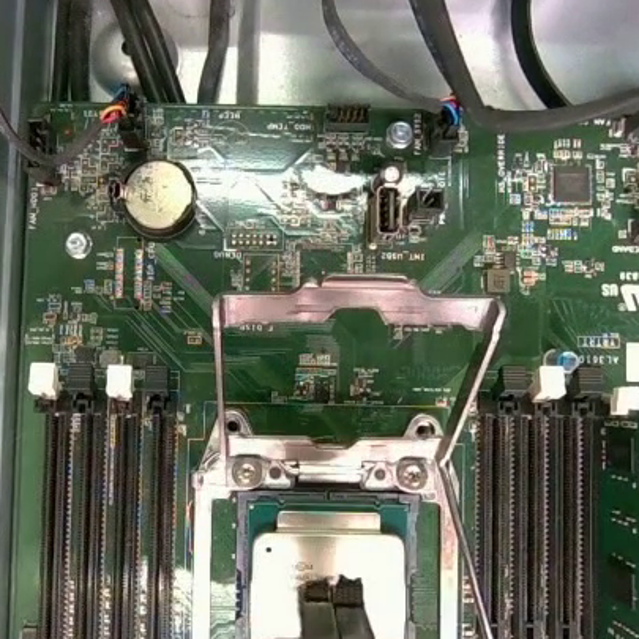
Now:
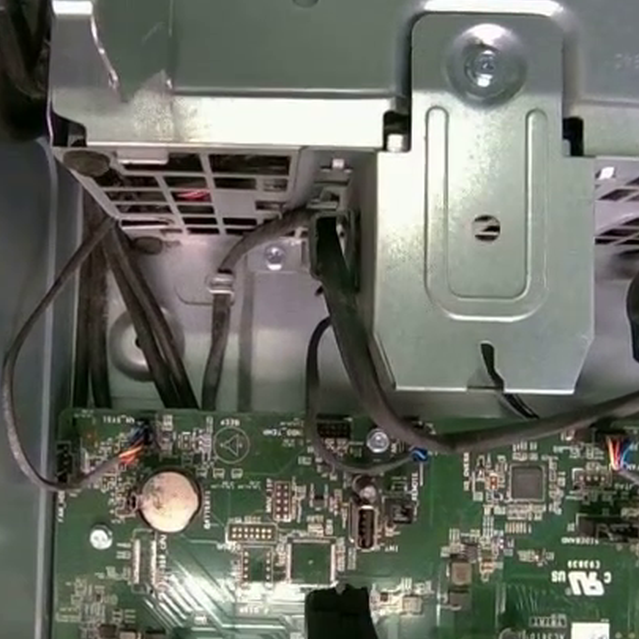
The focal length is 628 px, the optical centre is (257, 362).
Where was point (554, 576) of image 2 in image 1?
[605, 290]
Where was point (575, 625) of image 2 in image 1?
[630, 346]
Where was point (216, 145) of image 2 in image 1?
out of view
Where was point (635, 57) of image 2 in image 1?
out of view
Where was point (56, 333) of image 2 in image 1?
[30, 15]
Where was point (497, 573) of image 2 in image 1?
[540, 285]
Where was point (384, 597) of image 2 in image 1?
[409, 311]
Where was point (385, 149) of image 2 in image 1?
out of view
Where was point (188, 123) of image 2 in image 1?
out of view
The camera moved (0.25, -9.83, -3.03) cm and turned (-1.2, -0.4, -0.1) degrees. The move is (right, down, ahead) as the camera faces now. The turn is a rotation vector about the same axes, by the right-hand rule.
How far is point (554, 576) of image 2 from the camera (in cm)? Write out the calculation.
Same point in image 1: (605, 290)
Lens distortion: small
Corrected for the turn = (605, 290) rotated by (1.2, 0.4, 0.1) degrees = (612, 277)
Parallax in y = 277 - 576 = -299 px
Pixels from centre = 277 - 362 = -85 px
Depth = (focal length * move down - pixels from centre * move ahead) / parallax = (628 * (-9.83) - (-85) * (-3.03)) / (-299) = (-6173.24 - 257.55) / (-299) = -6430.79 / (-299) = 21.5 cm
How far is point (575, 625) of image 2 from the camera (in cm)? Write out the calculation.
Same point in image 1: (630, 346)
Lens distortion: small
Corrected for the turn = (630, 346) rotated by (1.2, 0.4, 0.1) degrees = (636, 333)
Parallax in y = 333 - 625 = -292 px
Pixels from centre = 333 - 362 = -29 px
Depth = (focal length * move down - pixels from centre * move ahead) / parallax = (628 * (-9.83) - (-29) * (-3.03)) / (-292) = (-6173.24 - 87.87) / (-292) = -6261.11 / (-292) = 21.4 cm
